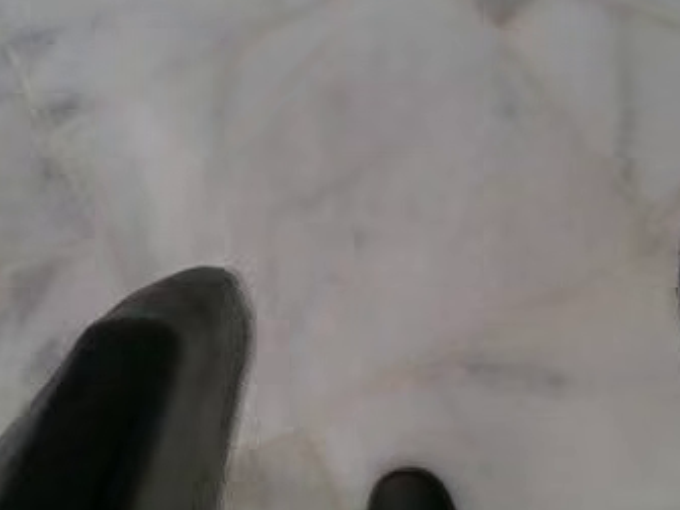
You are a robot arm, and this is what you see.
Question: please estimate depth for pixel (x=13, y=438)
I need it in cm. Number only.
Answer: 6.5

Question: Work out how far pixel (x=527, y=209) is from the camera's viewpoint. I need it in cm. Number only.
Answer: 64.8

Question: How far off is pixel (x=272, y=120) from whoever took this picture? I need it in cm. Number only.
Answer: 68.6

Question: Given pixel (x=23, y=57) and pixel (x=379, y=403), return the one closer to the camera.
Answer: pixel (x=379, y=403)

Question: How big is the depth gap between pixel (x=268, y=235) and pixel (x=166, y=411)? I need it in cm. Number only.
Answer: 60.8

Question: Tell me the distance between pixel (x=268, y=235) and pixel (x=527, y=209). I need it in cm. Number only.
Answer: 21.5

